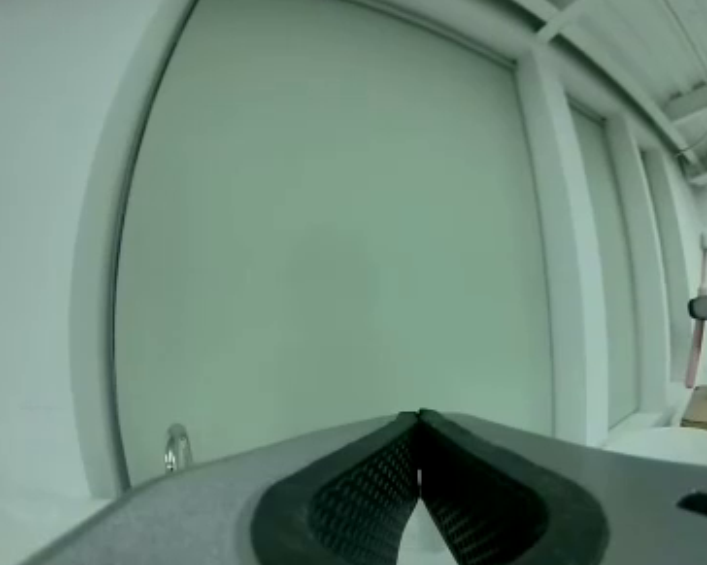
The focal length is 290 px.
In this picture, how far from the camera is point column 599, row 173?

Maybe 54.3 in.

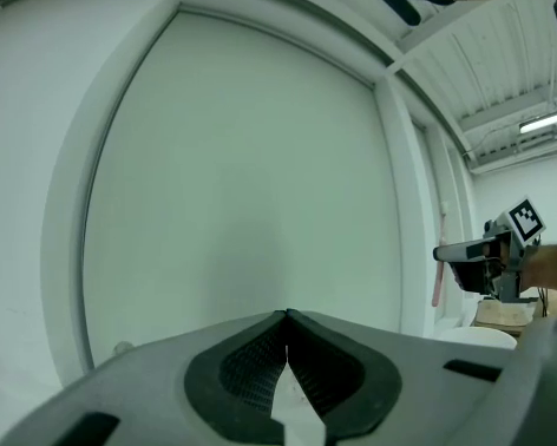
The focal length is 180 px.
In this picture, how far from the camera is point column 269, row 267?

Maybe 23.9 in.

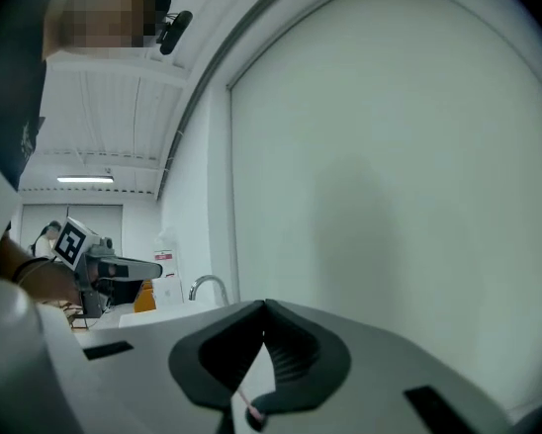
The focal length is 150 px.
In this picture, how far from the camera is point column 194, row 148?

Maybe 44.9 in.

